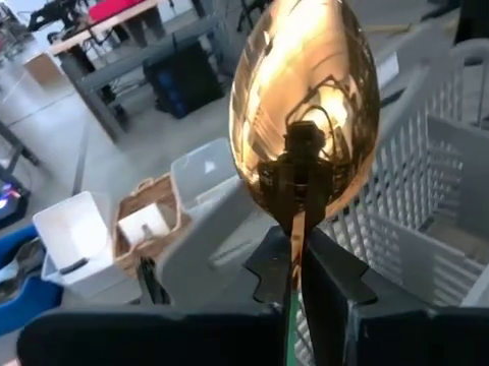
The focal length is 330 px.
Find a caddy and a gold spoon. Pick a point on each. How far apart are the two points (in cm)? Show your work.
Caddy: pixel (456, 193), depth: about 29.7 cm
Gold spoon: pixel (304, 102), depth: about 9.2 cm
Gap across the image: about 17.1 cm
Depth gap = 29.7 - 9.2 = 20.5 cm
Total distance = sqrt(gap across the image^2 + depth gap^2) = sqrt(17.1^2 + 20.5^2) = 26.7 cm
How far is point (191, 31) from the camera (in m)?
2.582
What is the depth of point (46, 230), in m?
1.543
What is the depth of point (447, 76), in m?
0.252
